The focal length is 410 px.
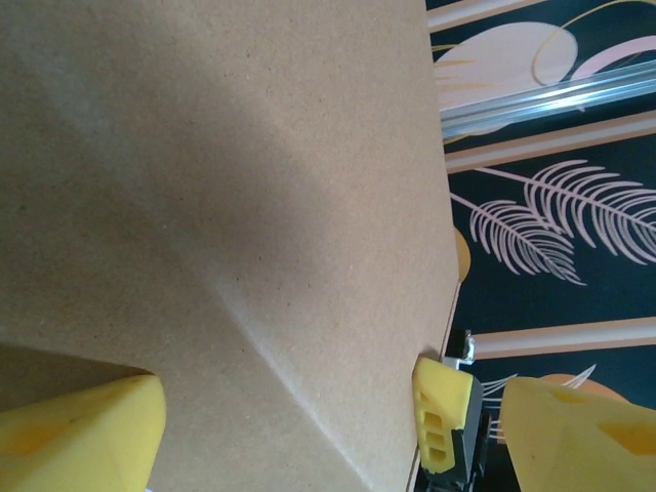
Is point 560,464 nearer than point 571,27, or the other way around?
point 560,464

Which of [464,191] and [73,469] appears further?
[464,191]

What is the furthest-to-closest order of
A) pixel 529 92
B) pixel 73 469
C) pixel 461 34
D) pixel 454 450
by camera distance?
pixel 529 92 → pixel 461 34 → pixel 454 450 → pixel 73 469

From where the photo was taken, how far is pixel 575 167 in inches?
28.24

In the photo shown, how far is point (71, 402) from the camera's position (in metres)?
0.08

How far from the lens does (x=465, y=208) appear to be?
772 millimetres

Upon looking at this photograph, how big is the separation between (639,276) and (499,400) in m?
0.30

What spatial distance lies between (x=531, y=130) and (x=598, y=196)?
0.559ft

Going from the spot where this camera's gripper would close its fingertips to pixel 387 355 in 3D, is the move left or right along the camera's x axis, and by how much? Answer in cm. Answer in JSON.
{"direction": "right", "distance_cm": 2.7}

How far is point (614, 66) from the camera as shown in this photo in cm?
69.5

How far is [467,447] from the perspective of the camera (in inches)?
8.55

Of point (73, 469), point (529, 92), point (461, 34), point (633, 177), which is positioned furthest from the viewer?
point (529, 92)

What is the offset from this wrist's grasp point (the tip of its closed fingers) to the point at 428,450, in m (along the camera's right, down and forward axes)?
(0.056, 0.078, 0.130)

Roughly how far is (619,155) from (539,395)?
2.611 feet

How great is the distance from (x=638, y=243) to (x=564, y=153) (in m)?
0.20

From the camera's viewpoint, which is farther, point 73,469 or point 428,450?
point 428,450

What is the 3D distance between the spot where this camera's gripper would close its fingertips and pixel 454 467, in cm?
16.7

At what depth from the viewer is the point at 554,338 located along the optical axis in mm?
662

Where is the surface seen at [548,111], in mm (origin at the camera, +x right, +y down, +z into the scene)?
(417, -257, 752)

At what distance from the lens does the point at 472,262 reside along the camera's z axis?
74.3 centimetres

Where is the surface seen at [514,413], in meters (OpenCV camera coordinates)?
(0.041, 0.036, 0.088)

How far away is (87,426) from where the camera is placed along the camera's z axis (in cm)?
6.8

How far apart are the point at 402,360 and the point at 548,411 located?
0.428 ft

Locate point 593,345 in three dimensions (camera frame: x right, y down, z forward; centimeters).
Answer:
(42.5, 15.5, 63.7)

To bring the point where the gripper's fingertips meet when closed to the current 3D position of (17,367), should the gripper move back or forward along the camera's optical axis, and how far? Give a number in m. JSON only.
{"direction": "back", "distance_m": 0.023}

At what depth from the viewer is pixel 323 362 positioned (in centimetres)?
13.4

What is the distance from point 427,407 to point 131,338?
172mm
